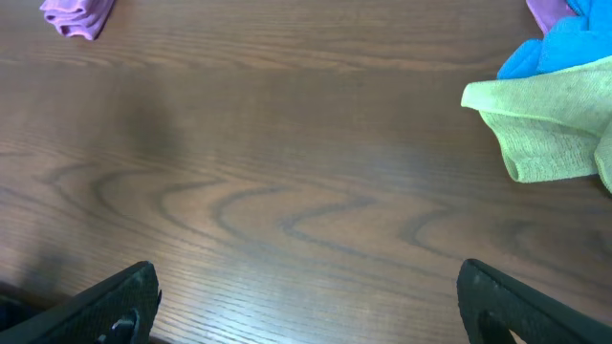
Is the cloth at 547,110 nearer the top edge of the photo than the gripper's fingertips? Yes.
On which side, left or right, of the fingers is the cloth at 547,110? Right, that's it.
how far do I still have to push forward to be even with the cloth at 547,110 Roughly 0.255 metres.
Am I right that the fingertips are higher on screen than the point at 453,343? Yes.
